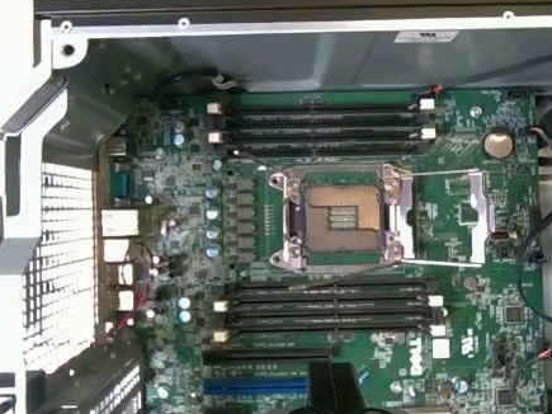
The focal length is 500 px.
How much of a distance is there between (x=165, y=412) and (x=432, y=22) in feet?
1.01

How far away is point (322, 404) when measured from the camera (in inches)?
4.71

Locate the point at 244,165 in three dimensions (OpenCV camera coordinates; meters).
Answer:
(-0.023, -0.030, 0.360)

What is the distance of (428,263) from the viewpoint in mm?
326

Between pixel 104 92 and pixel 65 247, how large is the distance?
9.0cm

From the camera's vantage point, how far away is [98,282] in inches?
12.93

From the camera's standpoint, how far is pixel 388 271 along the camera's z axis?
355mm

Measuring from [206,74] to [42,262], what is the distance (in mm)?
147

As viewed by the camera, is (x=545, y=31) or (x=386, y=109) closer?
(x=545, y=31)

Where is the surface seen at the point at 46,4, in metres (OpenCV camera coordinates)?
(-0.097, -0.086, 0.211)

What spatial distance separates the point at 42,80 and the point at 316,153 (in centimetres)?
19.4

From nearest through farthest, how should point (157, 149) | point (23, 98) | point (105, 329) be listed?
point (23, 98), point (105, 329), point (157, 149)

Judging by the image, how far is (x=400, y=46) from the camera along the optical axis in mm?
264

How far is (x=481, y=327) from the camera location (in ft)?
1.16

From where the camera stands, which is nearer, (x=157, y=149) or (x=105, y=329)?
(x=105, y=329)

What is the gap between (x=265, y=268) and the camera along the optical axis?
1.179 ft

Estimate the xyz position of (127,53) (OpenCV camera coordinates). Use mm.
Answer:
(-79, -81, 265)

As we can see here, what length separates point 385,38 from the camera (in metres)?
0.25

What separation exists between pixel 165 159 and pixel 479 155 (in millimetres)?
226

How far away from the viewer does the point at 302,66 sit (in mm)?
299

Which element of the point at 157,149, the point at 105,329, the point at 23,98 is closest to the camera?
the point at 23,98

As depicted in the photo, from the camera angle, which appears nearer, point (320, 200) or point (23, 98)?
point (23, 98)

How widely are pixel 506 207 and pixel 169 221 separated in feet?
0.79
